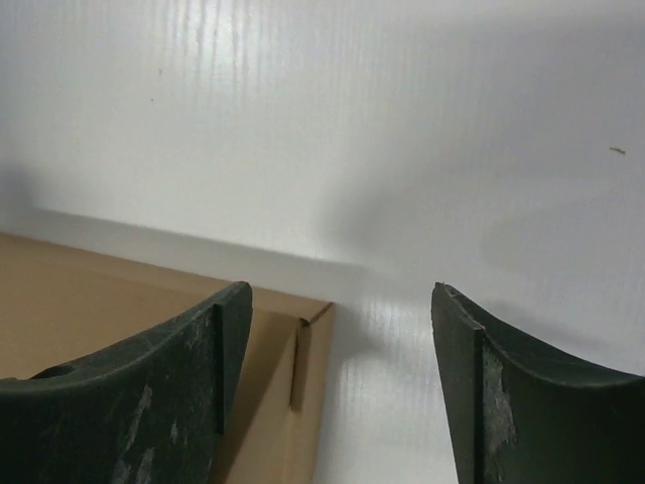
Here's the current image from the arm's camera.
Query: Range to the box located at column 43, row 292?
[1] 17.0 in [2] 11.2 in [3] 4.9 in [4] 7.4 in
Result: 4
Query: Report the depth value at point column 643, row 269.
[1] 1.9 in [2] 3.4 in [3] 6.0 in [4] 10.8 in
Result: 3
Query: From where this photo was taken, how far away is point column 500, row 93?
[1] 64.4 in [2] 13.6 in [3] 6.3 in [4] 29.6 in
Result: 3
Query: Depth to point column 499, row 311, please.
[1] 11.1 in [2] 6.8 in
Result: 2
